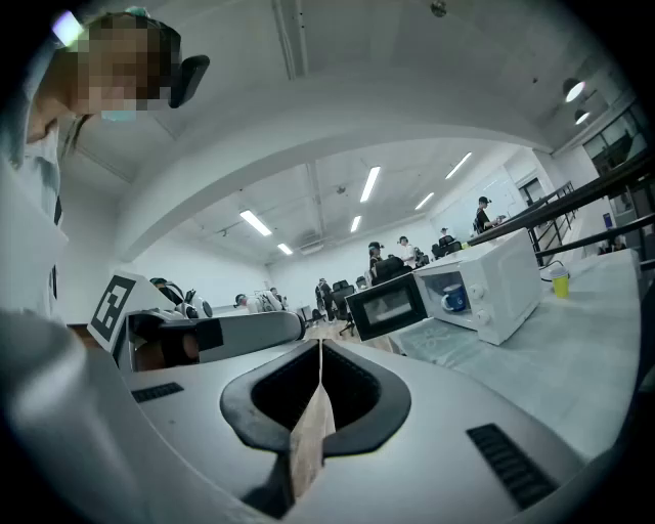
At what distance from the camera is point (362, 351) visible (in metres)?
0.08

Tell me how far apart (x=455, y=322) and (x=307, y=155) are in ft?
5.14

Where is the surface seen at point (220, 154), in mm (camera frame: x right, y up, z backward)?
(-972, 1003, -1107)

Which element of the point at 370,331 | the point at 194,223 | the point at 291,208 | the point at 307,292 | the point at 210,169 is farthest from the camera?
the point at 307,292

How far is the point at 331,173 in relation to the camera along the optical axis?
119.49 inches

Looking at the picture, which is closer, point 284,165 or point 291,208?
point 284,165

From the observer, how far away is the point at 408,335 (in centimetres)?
63.0

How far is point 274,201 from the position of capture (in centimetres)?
322.7

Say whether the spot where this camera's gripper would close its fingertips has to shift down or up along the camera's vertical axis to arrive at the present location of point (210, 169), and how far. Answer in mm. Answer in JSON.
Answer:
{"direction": "up", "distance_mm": 893}

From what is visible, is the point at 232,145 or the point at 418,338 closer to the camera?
the point at 418,338

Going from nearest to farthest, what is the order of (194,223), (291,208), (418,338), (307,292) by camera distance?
1. (418,338)
2. (194,223)
3. (291,208)
4. (307,292)

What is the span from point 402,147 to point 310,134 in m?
2.78

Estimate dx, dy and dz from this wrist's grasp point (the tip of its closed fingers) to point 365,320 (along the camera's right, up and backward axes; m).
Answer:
(0.209, -0.242, -0.621)

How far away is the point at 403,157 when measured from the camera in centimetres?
295.6

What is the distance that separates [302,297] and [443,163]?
19.308 ft

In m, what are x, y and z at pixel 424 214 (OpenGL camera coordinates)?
(3.573, 1.702, -4.901)

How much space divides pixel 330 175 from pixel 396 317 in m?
3.21

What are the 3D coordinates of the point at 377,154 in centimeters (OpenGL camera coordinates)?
(110.3, 228.1, -280.6)

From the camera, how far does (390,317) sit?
711 millimetres

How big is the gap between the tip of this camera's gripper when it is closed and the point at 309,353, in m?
0.02

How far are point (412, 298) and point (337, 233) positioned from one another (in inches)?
182.78

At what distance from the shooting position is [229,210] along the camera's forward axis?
284.4 cm

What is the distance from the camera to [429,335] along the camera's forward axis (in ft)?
1.75

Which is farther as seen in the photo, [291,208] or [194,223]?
[291,208]

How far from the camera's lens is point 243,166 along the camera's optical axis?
1090mm

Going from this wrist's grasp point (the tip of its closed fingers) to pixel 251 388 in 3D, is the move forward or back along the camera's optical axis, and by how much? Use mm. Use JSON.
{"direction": "back", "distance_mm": 56}

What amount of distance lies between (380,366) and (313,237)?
5164 mm
